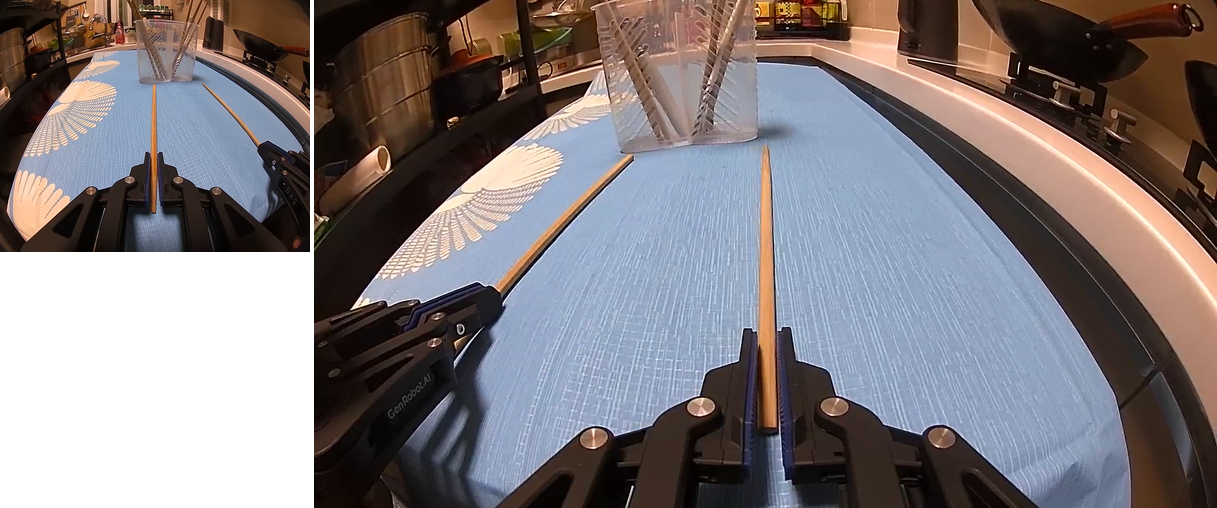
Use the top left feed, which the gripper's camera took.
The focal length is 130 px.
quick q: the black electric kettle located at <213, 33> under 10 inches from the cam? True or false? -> false
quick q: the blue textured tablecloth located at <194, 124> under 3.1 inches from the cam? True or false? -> false
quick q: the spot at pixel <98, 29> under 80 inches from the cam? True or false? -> true
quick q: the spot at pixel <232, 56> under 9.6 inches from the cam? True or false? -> false
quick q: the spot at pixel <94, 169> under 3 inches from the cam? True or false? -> false
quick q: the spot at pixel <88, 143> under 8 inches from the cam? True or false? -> true
